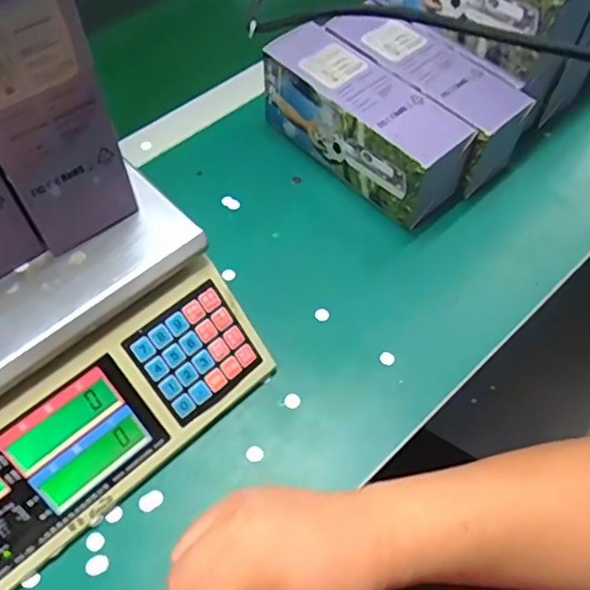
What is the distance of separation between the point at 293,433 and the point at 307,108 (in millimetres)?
283

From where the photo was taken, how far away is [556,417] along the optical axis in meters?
1.47

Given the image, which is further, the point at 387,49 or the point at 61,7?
the point at 387,49

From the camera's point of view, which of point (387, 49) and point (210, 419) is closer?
point (210, 419)

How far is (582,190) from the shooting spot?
2.485 ft

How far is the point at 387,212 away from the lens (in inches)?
20.49

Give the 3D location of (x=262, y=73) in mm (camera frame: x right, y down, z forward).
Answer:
(-30, -204, 538)

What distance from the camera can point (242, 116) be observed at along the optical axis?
580mm

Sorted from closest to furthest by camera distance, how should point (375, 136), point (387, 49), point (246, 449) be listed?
point (246, 449) → point (375, 136) → point (387, 49)

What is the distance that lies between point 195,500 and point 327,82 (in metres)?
0.35

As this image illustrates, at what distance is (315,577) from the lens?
1.012 ft

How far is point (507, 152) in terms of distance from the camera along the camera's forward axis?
531mm

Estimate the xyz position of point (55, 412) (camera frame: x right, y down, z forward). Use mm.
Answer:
(-150, 73, 365)

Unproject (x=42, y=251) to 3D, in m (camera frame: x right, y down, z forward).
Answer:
(-0.163, -0.028, 0.376)

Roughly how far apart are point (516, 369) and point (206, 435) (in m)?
1.05

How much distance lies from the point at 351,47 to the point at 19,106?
33.1cm

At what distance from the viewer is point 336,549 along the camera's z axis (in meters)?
0.32

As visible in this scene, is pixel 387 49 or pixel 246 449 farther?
pixel 387 49

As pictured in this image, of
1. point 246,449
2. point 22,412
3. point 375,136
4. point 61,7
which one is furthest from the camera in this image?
point 375,136

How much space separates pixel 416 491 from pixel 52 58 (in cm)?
32.3

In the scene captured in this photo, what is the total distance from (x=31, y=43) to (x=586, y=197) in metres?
0.72

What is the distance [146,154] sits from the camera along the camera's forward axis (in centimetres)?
57.1

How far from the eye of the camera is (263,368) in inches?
16.99
